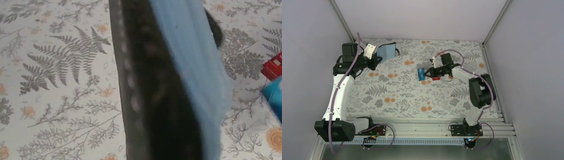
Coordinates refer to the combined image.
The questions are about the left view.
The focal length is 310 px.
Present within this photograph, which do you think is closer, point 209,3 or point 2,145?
point 2,145

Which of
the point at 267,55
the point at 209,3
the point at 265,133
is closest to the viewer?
the point at 265,133

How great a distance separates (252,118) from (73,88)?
26.3cm

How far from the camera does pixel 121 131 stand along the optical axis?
41.7cm

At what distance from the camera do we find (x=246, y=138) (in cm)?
42.4

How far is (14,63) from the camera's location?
0.463 m

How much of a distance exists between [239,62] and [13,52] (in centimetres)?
35.4

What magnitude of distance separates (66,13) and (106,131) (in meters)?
0.226

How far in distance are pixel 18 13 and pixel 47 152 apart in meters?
0.249

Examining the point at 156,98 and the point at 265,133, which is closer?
the point at 156,98

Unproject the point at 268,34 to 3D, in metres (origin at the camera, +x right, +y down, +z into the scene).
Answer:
(0.223, -0.079, 0.532)

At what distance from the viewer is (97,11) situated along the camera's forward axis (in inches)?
20.91

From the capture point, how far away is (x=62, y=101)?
0.436m

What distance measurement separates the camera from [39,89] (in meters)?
0.444

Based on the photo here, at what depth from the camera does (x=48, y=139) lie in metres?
0.404

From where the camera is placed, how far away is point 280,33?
0.535 metres

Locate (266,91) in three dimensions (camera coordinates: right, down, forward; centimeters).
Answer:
(14.5, 1.3, 34.8)

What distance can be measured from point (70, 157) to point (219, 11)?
0.357 meters

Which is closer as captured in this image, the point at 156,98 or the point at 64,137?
the point at 156,98

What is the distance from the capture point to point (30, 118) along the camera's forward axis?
1.373ft

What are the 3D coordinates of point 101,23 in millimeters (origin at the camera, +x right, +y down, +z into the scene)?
(-66, -93, 517)

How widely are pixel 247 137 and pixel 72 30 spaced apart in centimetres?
31.7

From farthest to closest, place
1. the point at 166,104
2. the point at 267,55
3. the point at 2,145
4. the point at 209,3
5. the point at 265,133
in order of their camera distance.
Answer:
the point at 209,3
the point at 267,55
the point at 265,133
the point at 2,145
the point at 166,104
